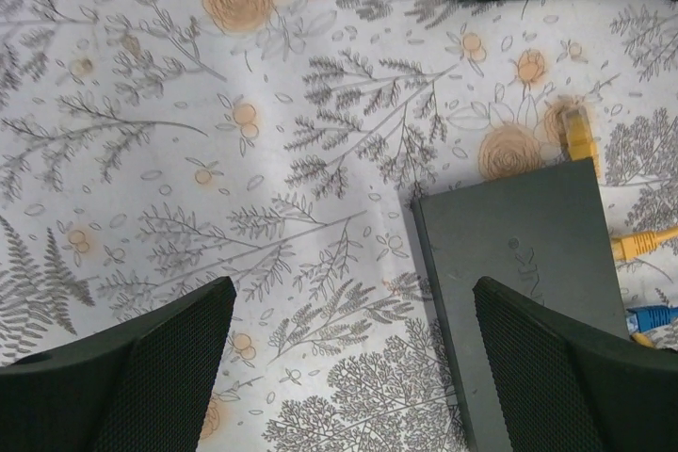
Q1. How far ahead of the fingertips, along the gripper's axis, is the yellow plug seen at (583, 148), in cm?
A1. It's 10.4 centimeters.

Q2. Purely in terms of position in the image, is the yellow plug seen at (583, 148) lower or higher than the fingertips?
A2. The yellow plug seen at (583, 148) is higher in the image.

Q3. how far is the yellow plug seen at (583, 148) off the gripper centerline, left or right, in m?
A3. About 0.130 meters right, I think.

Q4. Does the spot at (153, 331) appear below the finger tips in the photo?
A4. Yes.

